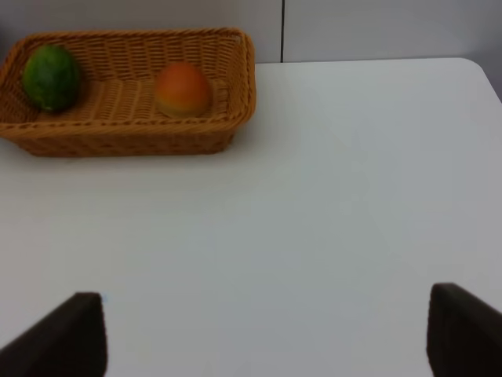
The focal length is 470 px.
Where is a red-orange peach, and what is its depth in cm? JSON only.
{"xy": [183, 92], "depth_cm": 54.1}
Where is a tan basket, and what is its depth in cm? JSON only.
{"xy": [112, 110], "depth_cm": 58.7}
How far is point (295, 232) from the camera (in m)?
0.461
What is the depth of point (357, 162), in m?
0.527
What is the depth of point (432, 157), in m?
0.528
